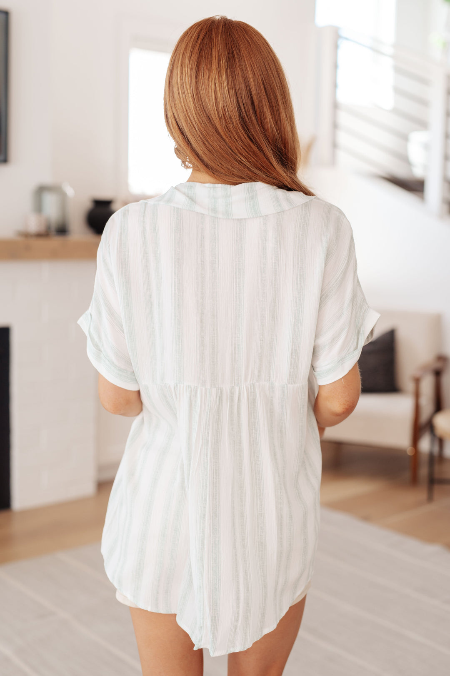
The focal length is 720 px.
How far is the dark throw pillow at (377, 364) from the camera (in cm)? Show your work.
Opposite edges: (388, 330), (392, 392)
True size ≈ 36.3 cm
Size in the image = √((392 − 388)² + (392 − 330)²) = 62 px
Distance = focal length × true size ÷ size in the image = 720 × 36.3 ÷ 62 = 421.5 cm
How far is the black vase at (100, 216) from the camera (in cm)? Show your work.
Opposite edges: (111, 199), (95, 233)
True size ≈ 19.5 cm
Size in the image = √((111 − 95)² + (233 − 199)²) = 38 px
Distance = focal length × true size ÷ size in the image = 720 × 19.5 ÷ 38 = 369.5 cm
